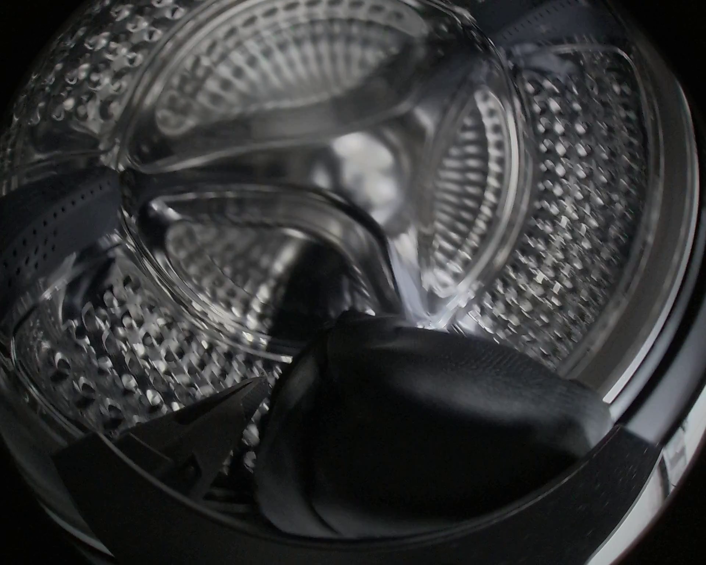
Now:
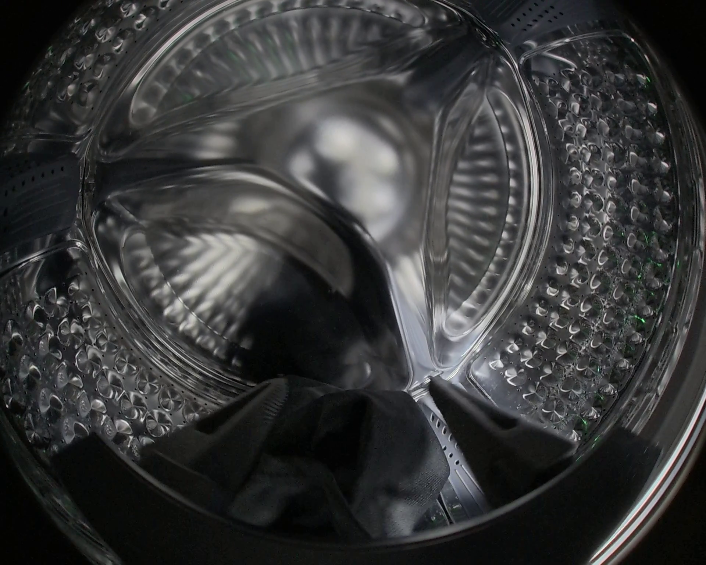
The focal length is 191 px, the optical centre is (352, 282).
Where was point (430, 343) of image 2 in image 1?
[422, 298]
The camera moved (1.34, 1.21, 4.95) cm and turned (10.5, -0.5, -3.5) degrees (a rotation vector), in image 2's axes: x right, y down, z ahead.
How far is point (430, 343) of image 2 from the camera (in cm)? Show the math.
In image 1: (422, 298)
Lens distortion: small
Without the rotation = (422, 298) rotated by (-10.5, 0.5, 3.5) degrees = (424, 339)
Disparity in x = 424 − 430 = -6 px, too small to triangulate
Depth by eye ≈ 18.8 cm
